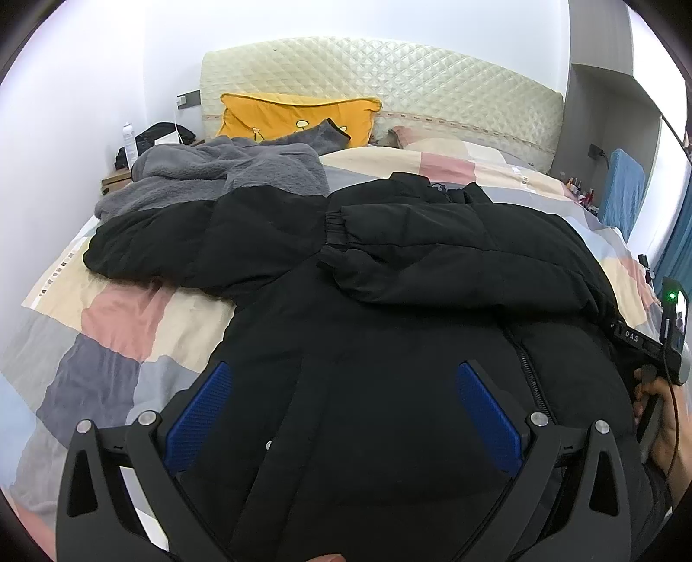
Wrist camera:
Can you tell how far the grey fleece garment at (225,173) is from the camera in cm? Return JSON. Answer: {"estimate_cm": 48.5}
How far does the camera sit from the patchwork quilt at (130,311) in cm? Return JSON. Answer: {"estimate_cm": 27.6}
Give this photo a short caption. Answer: A black jacket being handled with grippers on a bed.
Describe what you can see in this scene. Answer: A black padded jacket is laid out on a bed, with one sleeve stretched to the left and the other folded across the top. Behind it are a bunched grey fleecy item, a yellow pillow and a pale padded headboard. Gripper jaws with blue pads reach in from the bottom, and a hand holds another gripper device at the right edge.
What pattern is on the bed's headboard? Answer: A quilted diamond pattern
